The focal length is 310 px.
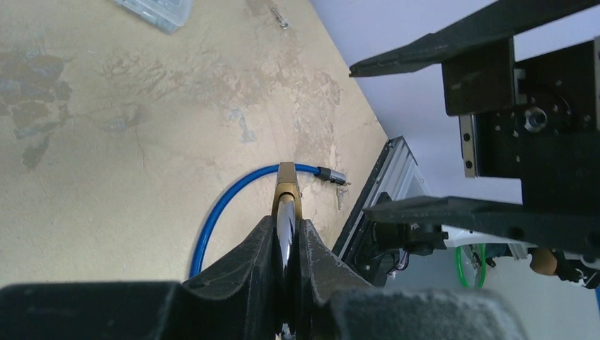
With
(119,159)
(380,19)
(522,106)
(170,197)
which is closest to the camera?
(522,106)

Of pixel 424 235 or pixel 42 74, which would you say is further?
pixel 424 235

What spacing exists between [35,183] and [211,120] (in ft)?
0.666

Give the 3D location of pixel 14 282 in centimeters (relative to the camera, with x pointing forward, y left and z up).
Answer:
(25.4, 24.3, -9.3)

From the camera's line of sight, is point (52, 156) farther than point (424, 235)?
No

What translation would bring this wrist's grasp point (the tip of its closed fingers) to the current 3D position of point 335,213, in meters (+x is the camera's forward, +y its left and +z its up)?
(0.418, -0.066, -0.054)

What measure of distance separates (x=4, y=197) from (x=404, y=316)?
35.1 cm

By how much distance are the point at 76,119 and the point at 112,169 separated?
0.060 metres

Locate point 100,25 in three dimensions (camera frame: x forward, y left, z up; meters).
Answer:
(0.341, 0.229, 0.165)

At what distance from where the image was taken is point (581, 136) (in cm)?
15.9

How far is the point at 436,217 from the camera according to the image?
0.601 ft

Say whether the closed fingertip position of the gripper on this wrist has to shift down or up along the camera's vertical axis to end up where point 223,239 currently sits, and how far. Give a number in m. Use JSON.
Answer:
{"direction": "down", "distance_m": 0.064}

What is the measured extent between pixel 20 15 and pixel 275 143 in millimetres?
322

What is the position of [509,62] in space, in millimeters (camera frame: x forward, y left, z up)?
(179, -121, 64)

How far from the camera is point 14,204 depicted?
0.263 m

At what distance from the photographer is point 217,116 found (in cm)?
42.6

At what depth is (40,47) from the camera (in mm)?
298

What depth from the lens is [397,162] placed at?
2.511ft

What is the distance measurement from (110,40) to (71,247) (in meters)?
0.229

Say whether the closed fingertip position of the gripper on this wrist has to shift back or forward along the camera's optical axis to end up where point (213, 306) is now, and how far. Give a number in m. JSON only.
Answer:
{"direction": "back", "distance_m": 0.111}

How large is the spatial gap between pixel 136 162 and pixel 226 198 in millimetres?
115

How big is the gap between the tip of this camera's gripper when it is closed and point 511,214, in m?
0.123

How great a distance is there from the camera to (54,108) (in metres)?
0.296

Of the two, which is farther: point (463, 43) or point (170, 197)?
point (170, 197)

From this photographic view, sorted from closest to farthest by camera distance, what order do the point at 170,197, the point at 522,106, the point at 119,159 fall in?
the point at 522,106 < the point at 119,159 < the point at 170,197

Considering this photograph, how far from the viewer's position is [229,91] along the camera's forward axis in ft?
1.473

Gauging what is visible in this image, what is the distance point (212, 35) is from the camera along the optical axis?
1.470 feet
